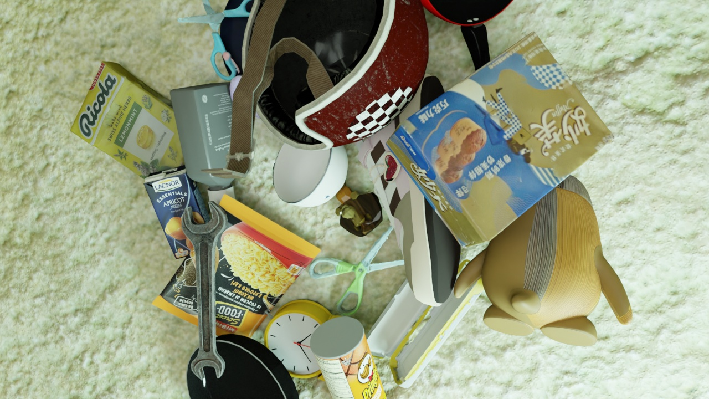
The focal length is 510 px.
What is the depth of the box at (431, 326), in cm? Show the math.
Edges: (480, 280), (398, 385)
Physical size parallel to the image plane ≈ 18.7 cm
Apparent size = √((480 − 398)² + (385 − 280)²) = 133 px
Distance from the camera = focal length × physical size / apparent size = 510 × 18.7 / 133 = 71.7 cm
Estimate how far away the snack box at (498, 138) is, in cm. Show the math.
Edges: (423, 196), (575, 83)
Physical size parallel to the image plane ≈ 21.4 cm
Apparent size = √((575 − 423)² + (196 − 83)²) = 189 px
Distance from the camera = focal length × physical size / apparent size = 510 × 21.4 / 189 = 57.7 cm
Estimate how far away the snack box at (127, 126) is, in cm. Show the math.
Edges: (85, 97), (183, 161)
Physical size parallel to the image plane ≈ 17.3 cm
Apparent size = √((183 − 85)² + (161 − 97)²) = 117 px
Distance from the camera = focal length × physical size / apparent size = 510 × 17.3 / 117 = 75.4 cm
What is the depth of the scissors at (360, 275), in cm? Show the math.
Edges: (309, 267), (392, 230)
Physical size parallel to the image plane ≈ 13.3 cm
Apparent size = √((392 − 309)² + (267 − 230)²) = 91 px
Distance from the camera = focal length × physical size / apparent size = 510 × 13.3 / 91 = 74.5 cm
